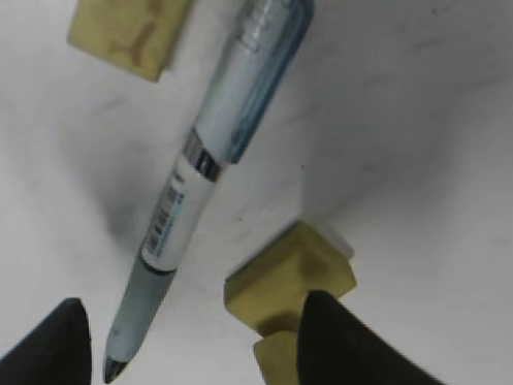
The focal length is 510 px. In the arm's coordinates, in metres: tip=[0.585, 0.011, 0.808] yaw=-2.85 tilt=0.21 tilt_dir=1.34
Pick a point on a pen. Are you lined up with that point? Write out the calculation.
Pen: pixel (198, 187)
Going straight down, the gripper lands at: (206, 243)
Error right in the picture ≈ -0.002 m
Error up in the picture ≈ 0.020 m
Picture right, in the arm's axes = (cos(yaw), sin(yaw)) = (cos(-2.85), sin(-2.85)) = (-0.958, -0.287)
Picture up, in the arm's axes = (-sin(yaw), cos(yaw)) = (0.287, -0.958)
Move = error right * picture right + error up * picture up = -0.002 * (-0.958, -0.287) + 0.020 * (0.287, -0.958) = (0.008, -0.019) m
Goal = tip + move = (0.585, 0.011) + (0.008, -0.019) = (0.593, -0.008) m
Distance to move = sqrt(0.008^2 + (-0.019)^2) = 0.021 m
Lined up (within 0.02 m)? 0.021 >= 0.02, so no
